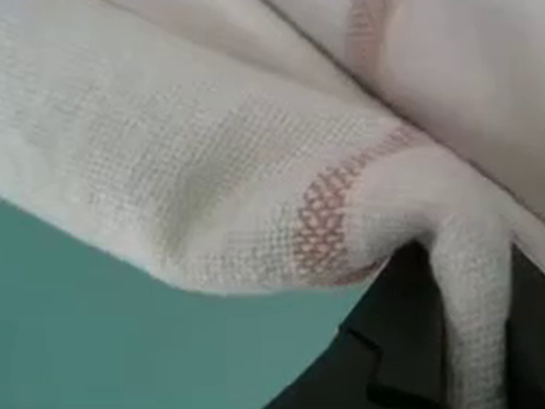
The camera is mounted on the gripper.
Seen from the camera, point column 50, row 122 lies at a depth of 136 mm.
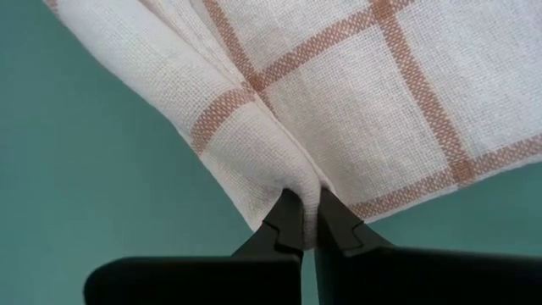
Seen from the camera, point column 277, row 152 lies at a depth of 101 mm.
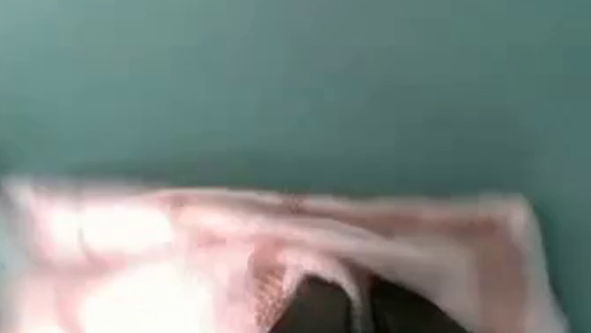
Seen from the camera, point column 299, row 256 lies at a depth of 111 mm.
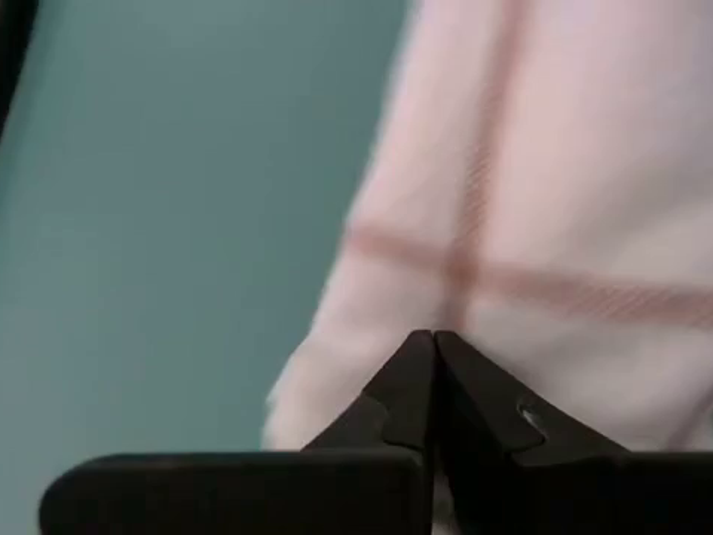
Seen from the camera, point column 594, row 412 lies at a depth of 92 mm.
